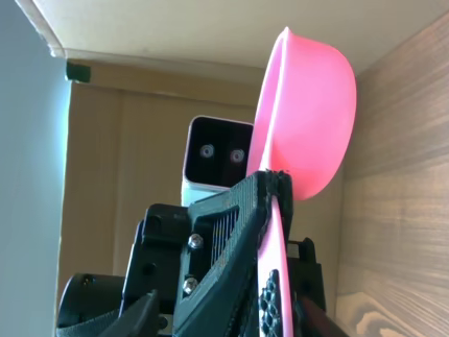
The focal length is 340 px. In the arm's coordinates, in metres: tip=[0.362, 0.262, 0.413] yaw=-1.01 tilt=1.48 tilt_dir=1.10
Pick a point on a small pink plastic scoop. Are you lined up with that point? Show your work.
Small pink plastic scoop: pixel (305, 115)
Where the gripper would land if it went straight down: (256, 313)
Gap right in the picture ≈ 0.017 m
Gap up in the picture ≈ 0.065 m
Picture right, in the arm's axes = (cos(yaw), sin(yaw)) = (cos(-1.01), sin(-1.01)) = (0.532, -0.847)
Picture up, in the arm's axes = (-sin(yaw), cos(yaw)) = (0.847, 0.532)
Move = gap right * picture right + gap up * picture up = 0.017 * (0.532, -0.847) + 0.065 * (0.847, 0.532) = (0.064, 0.020) m
Target = tip + move = (0.362, 0.262) + (0.064, 0.020) = (0.426, 0.282) m
Length of the move = sqrt(0.064^2 + 0.020^2) = 0.067 m
Lined up (within 0.02 m)? 0.067 >= 0.02, so no
